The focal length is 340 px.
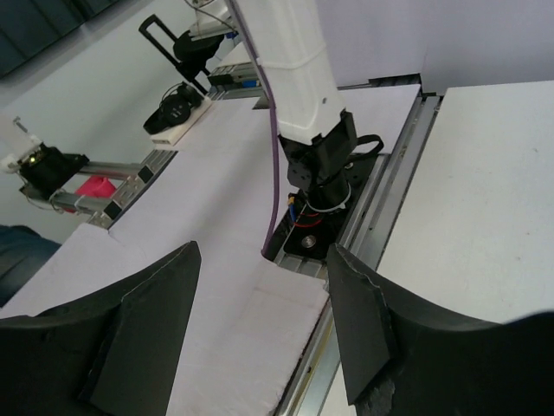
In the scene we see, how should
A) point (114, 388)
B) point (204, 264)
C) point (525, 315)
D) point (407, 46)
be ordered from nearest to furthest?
point (114, 388), point (525, 315), point (204, 264), point (407, 46)

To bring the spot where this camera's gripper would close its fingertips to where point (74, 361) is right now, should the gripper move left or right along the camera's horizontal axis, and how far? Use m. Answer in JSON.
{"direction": "left", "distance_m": 0.028}

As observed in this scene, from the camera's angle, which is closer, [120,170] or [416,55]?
[416,55]

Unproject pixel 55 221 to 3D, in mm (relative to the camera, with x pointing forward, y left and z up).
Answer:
(2012, 1328, -49)

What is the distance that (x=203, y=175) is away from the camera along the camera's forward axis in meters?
0.699

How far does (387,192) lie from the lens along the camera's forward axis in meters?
0.483

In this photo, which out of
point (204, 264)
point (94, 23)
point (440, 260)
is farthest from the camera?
point (94, 23)

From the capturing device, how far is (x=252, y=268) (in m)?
0.479

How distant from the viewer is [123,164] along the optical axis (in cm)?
84.6

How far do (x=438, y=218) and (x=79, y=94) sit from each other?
2.239 metres

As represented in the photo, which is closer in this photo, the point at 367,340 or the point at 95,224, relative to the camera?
the point at 367,340

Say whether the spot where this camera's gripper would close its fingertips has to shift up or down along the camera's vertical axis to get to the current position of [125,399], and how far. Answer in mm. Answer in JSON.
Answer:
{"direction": "down", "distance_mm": 26}

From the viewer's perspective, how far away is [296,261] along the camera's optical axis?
1.497ft

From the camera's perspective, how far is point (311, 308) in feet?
1.313

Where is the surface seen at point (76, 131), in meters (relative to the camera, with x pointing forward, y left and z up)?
(2.053, 1.227, 0.500)

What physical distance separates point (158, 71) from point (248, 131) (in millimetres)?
1965

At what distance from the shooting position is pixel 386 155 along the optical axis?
0.527m

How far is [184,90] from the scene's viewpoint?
0.837 m

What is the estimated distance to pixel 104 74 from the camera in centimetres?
210.1

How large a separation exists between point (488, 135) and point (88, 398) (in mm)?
547

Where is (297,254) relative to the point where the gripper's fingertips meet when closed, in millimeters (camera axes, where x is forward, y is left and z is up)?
(309, -33, -39)

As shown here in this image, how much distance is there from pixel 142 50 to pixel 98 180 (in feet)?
5.832

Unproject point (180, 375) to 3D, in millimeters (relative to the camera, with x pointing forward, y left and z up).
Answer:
(406, 117, -196)

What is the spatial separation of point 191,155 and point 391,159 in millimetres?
455

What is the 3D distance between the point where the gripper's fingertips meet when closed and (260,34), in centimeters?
24.2

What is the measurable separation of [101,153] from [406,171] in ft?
7.179

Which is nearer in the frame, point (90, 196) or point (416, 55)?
point (416, 55)
